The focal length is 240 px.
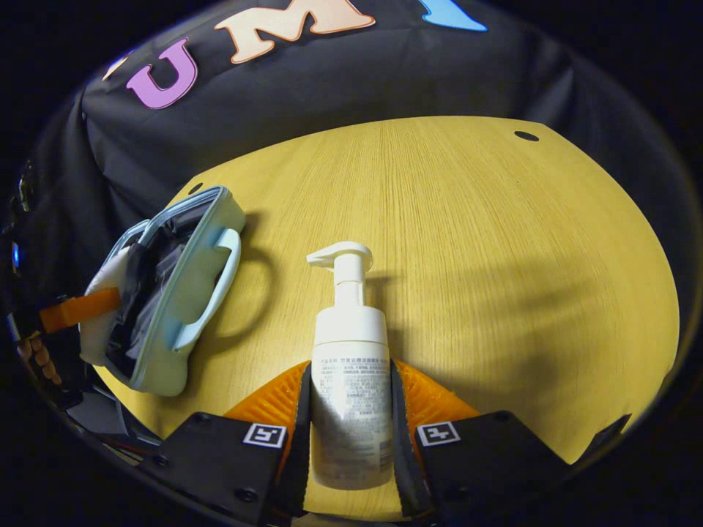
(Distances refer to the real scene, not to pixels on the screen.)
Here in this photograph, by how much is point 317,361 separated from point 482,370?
0.124 meters

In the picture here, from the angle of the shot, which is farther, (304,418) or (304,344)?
(304,344)

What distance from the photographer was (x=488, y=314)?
6.47 inches

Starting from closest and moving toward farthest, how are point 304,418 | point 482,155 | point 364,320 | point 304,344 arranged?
point 304,418
point 364,320
point 304,344
point 482,155

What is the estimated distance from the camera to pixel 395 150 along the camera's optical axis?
0.368 m

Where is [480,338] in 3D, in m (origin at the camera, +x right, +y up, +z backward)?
(0.102, -0.066, -0.155)

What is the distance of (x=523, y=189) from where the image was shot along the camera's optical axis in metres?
0.238

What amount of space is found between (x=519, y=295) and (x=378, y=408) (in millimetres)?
158

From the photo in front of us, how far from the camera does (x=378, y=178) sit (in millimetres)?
317

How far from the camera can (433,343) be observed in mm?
165

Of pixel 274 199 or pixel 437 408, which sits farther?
pixel 274 199

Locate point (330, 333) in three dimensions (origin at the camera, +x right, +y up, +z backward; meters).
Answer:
(-0.012, -0.045, -0.127)

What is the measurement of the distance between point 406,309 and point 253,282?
168 mm

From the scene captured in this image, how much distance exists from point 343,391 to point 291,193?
33.5cm

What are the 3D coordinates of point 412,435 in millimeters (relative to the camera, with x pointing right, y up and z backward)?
(24, -75, -65)

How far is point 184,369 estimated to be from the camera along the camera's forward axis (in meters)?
0.173

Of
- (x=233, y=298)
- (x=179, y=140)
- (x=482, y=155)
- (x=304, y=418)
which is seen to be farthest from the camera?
(x=179, y=140)

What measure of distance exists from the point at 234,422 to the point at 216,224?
9.61 inches

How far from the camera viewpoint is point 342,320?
0.430 feet

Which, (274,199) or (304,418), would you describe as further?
(274,199)

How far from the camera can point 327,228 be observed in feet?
0.894

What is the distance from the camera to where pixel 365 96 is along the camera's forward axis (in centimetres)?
45.0

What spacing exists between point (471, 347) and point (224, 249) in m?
0.272
